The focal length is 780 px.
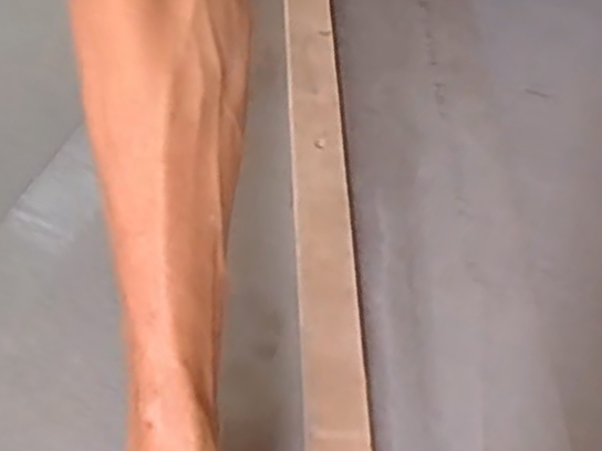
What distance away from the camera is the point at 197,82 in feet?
0.991

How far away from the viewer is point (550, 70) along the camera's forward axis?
0.627m

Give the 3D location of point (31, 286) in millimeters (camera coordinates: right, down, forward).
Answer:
(-167, 38, 465)

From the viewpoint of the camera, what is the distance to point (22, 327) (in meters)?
0.448

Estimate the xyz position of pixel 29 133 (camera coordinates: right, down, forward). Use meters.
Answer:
(-0.193, -0.066, 0.530)

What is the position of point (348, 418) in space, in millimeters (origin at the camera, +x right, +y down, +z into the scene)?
(23, 103, 432)

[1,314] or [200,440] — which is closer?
[200,440]

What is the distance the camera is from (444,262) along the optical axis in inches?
20.55

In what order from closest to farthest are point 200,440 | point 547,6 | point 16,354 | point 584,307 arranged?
point 200,440
point 16,354
point 584,307
point 547,6

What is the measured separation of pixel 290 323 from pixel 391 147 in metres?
0.156

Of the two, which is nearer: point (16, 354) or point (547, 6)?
point (16, 354)

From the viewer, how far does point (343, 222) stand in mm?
502

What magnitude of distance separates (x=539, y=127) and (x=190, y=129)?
0.363 metres

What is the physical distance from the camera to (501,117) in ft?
1.963

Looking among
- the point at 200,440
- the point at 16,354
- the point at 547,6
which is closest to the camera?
the point at 200,440

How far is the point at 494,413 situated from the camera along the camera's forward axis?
469 mm

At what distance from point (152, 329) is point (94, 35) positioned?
11.9 cm

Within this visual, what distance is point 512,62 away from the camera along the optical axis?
2.057 ft

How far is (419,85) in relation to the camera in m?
0.600

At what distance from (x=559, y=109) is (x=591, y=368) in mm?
204

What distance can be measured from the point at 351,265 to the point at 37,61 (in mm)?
286

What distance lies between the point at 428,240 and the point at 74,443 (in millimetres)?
258
